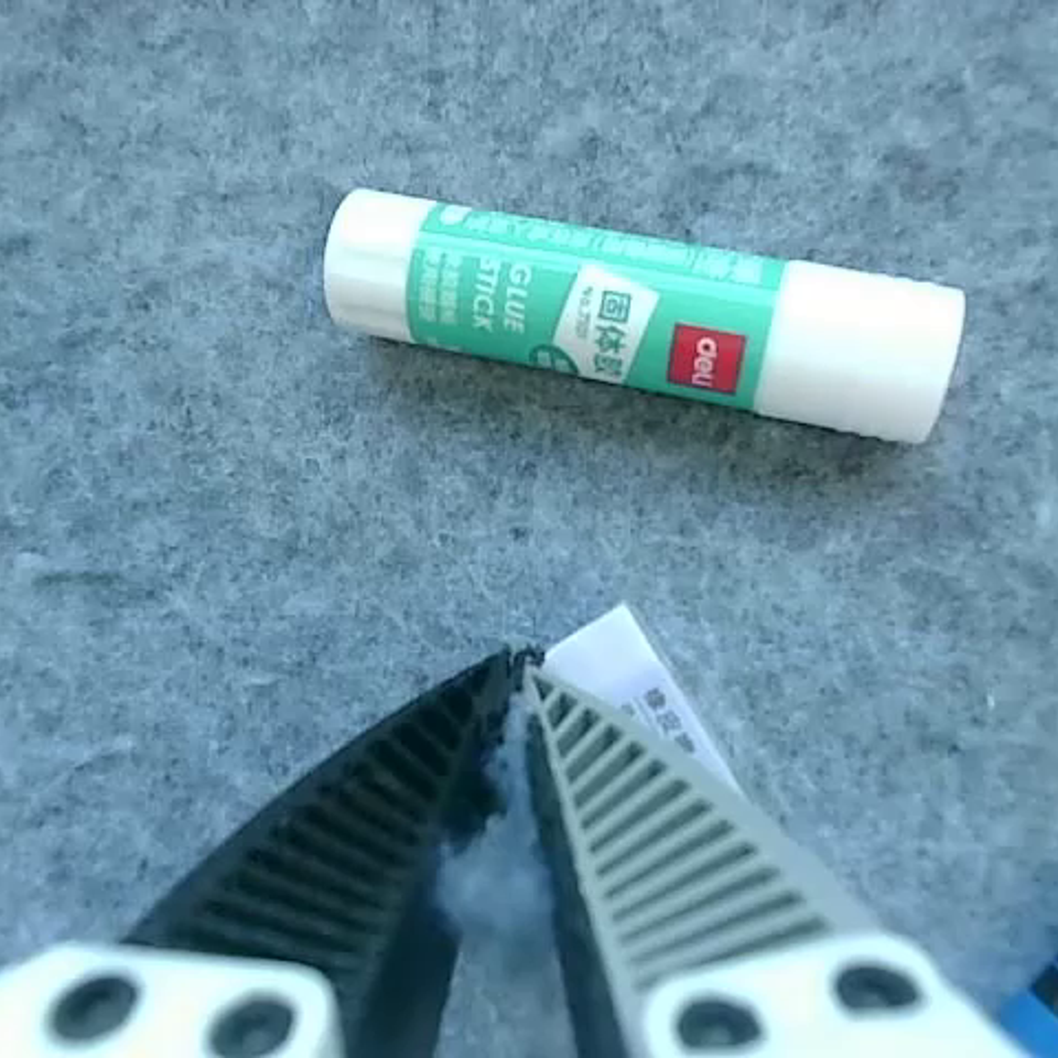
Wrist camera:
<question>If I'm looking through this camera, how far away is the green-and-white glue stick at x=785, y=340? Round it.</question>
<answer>13 cm</answer>
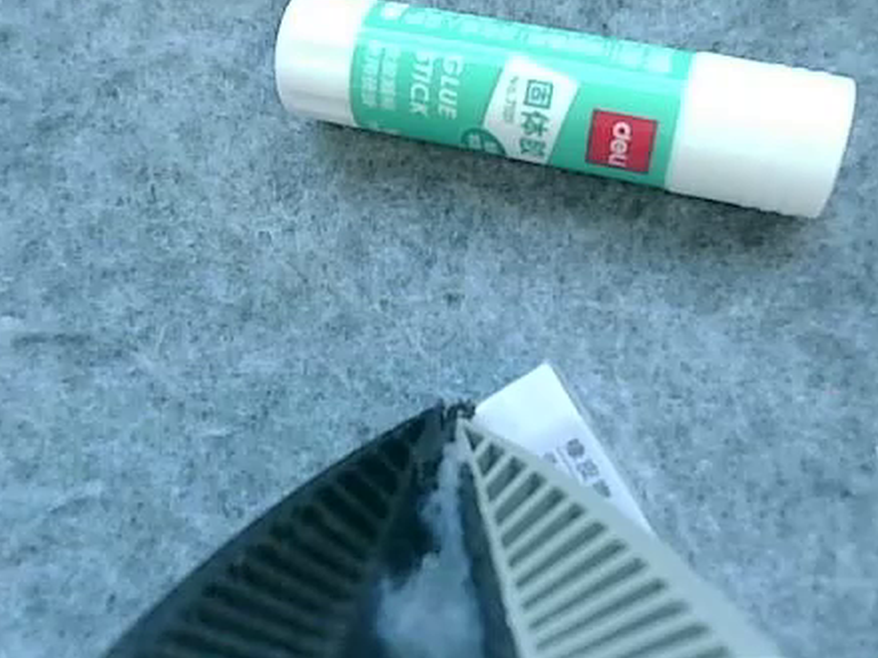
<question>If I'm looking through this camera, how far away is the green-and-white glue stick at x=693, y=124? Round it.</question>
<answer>13 cm</answer>
